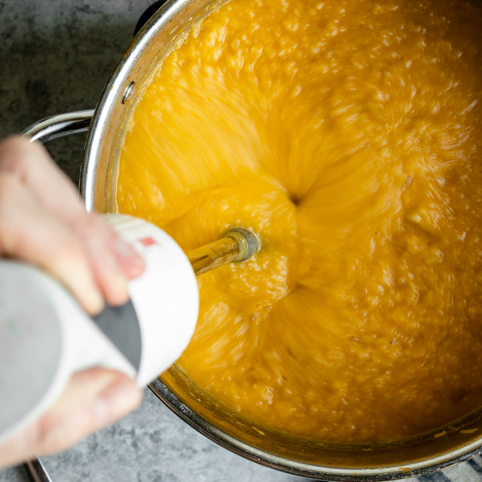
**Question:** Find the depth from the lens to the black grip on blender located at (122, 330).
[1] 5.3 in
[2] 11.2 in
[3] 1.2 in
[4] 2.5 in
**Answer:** [2] 11.2 in

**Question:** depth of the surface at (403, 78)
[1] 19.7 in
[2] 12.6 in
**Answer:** [1] 19.7 in

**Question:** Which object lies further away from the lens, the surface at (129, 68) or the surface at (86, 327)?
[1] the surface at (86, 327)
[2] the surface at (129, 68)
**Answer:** [2] the surface at (129, 68)

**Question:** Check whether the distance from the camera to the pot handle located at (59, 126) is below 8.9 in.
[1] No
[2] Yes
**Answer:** [1] No

